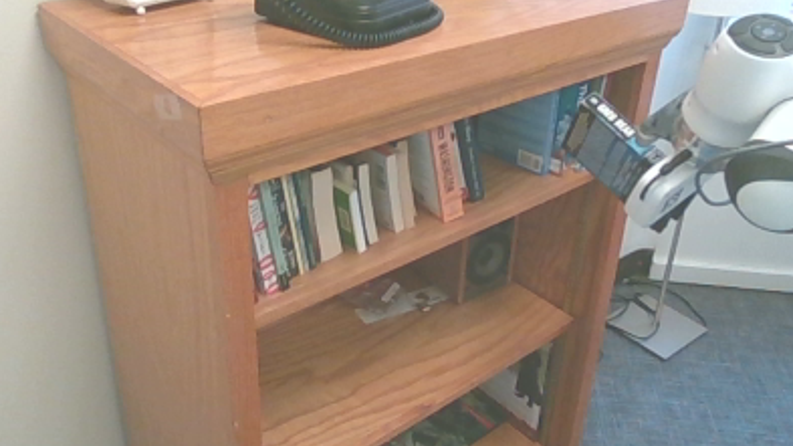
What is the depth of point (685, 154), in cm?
89.4
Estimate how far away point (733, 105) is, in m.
0.809
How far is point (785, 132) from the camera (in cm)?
75.7
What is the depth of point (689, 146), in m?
0.886
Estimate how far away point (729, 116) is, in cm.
82.1
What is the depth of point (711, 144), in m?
0.866
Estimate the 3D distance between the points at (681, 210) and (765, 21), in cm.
31.8
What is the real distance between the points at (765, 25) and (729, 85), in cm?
6.6
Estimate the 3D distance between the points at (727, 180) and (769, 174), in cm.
5.1
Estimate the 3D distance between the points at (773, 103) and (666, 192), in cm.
14.6
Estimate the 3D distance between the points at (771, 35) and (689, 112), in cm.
12.3
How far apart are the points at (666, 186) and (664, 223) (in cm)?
15.3
